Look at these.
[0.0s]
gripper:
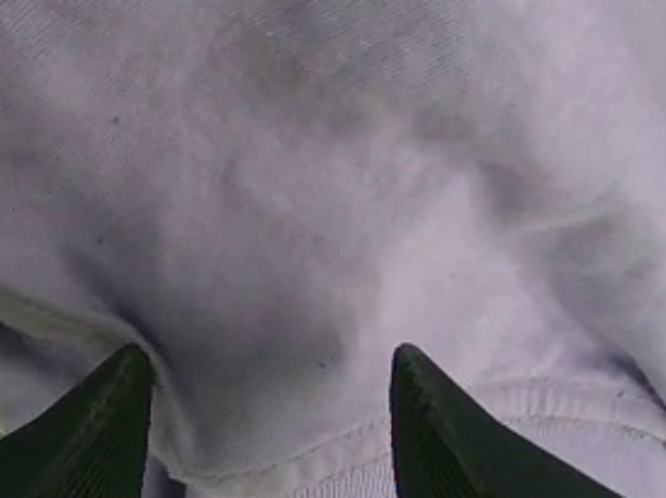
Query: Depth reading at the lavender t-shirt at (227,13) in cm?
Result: roughly 11.6 centimetres
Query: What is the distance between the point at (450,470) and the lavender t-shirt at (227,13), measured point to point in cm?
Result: roughly 6.0 centimetres
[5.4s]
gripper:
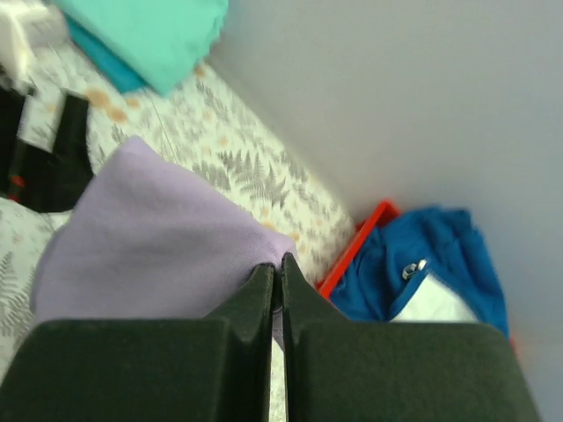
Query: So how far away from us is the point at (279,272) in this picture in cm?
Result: roughly 12.4 centimetres
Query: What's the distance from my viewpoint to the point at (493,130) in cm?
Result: roughly 52.6 centimetres
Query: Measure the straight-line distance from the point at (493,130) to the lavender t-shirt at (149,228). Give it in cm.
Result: roughly 54.8 centimetres
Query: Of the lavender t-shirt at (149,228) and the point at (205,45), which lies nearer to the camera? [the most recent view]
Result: the lavender t-shirt at (149,228)
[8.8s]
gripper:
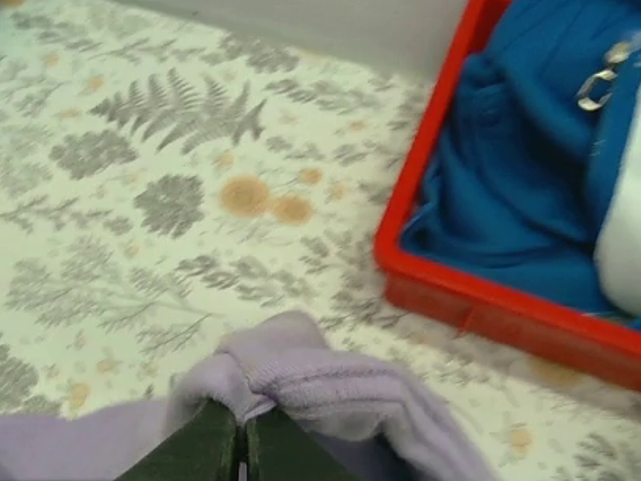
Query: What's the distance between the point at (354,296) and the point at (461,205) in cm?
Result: roughly 9.9 centimetres
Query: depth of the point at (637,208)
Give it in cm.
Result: roughly 40.2 centimetres
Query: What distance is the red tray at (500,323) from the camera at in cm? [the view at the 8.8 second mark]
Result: roughly 41.7 centimetres
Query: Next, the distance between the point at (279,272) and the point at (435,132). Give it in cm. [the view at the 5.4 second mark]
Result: roughly 54.0 centimetres
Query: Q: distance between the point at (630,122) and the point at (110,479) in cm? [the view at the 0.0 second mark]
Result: roughly 8.8 centimetres
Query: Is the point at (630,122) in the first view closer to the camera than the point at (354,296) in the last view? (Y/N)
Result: Y
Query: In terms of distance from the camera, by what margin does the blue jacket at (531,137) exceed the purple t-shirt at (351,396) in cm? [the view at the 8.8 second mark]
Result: roughly 34.3 centimetres
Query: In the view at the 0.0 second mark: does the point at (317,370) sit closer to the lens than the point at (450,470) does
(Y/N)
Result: N
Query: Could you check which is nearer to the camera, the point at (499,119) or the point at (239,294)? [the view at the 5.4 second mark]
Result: the point at (239,294)
